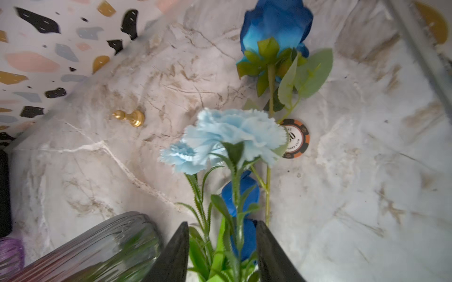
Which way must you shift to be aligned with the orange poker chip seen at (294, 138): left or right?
To reach the orange poker chip seen at (294, 138), the hand has to go right.
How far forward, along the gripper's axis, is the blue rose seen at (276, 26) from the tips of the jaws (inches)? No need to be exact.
In the gripper's forward direction, the gap from the tips to the blue rose seen at (276, 26) measures 4 in.
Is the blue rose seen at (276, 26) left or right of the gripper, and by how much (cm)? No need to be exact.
Measured left/right from the fingertips, the blue rose seen at (276, 26) sits 4 cm right.
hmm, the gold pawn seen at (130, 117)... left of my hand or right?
Relative to my fingers, the gold pawn seen at (130, 117) is on my left.
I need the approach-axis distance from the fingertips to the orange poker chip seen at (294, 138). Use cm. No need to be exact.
Only counting the approach direction, the orange poker chip seen at (294, 138) is forward of the fingertip plane by 9 cm.
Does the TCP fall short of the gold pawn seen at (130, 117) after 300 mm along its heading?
nope
